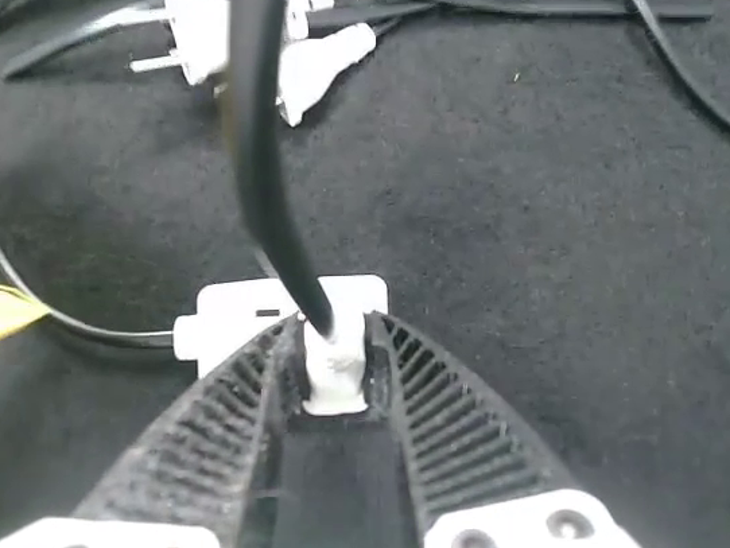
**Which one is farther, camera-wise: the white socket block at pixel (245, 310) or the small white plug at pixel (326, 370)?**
white socket block

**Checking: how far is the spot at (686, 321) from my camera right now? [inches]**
6.9

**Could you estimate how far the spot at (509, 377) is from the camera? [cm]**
17.2

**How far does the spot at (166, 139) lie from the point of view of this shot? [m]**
0.186

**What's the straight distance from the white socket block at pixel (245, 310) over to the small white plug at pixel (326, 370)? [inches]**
1.6

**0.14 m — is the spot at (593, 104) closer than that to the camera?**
no

